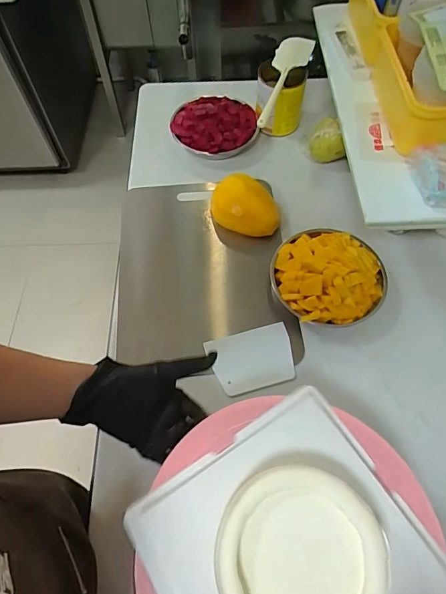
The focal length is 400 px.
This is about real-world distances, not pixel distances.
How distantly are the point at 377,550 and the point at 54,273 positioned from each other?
1731mm

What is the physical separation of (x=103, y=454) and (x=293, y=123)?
73.6 centimetres

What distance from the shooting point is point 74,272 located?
1.78 m

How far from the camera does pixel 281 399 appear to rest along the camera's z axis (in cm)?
45.1

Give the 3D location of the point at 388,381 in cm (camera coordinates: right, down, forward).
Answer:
(25.1, 12.8, 61.4)

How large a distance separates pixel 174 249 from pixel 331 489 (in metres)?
0.53

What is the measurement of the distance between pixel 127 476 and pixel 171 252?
40.8 centimetres

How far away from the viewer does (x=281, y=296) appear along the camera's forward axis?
63.8cm

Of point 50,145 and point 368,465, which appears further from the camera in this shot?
point 50,145

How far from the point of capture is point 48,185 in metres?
2.07

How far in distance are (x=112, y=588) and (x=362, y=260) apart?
57.4 cm

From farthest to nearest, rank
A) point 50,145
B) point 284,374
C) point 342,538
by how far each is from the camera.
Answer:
point 50,145, point 284,374, point 342,538

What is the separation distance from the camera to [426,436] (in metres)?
0.58

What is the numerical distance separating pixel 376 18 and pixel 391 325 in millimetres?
519

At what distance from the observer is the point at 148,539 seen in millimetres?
384

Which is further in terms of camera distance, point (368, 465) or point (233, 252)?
point (233, 252)

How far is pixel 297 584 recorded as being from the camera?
1.078ft

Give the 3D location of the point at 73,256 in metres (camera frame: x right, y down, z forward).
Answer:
(-0.668, -0.180, 1.775)

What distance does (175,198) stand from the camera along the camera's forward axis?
2.594ft

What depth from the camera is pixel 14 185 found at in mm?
2077

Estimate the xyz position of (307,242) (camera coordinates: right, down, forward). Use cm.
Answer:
(14.4, -9.2, 67.9)

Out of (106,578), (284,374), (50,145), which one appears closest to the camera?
(106,578)

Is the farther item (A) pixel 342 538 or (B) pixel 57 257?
(B) pixel 57 257
